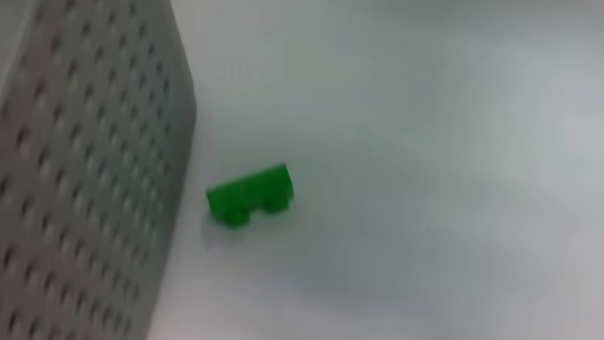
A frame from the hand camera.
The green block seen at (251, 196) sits 0.25 m from the camera.
